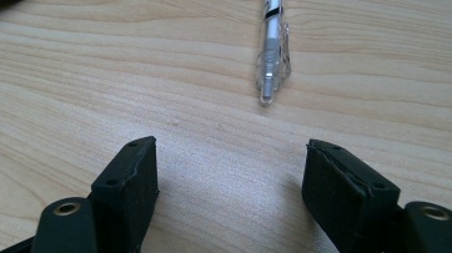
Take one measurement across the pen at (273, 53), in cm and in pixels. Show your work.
Actual size ~ 1.4 cm
Endpoints: (260, 53), (289, 53)
Apparent size = 289 - 260 = 29 px
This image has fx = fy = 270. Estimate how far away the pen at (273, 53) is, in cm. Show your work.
Distance = focal length * actual size / apparent size = 270 * 1.4 / 29 = 13.0 cm
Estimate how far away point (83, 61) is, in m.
0.141
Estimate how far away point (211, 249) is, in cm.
9.7
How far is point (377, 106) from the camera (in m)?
0.129
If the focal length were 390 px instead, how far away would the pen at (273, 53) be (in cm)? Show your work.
Distance = focal length * actual size / apparent size = 390 * 1.4 / 29 = 18.8 cm
